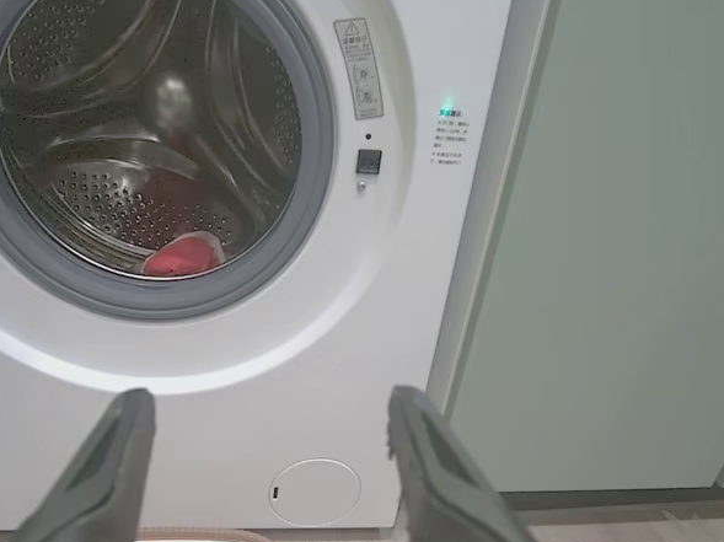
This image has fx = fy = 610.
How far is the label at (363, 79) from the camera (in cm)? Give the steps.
True size ≈ 8.3 cm
Opposite edges: (349, 19), (372, 117)
Apparent size = sqrt((372 - 349)^2 + (117 - 19)^2) = 101 px
Depth = focal length * true size / apparent size = 610 * 8.3 / 101 = 50.1 cm
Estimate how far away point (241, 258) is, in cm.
61.4
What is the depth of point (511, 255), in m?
0.620
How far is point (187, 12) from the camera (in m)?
0.502
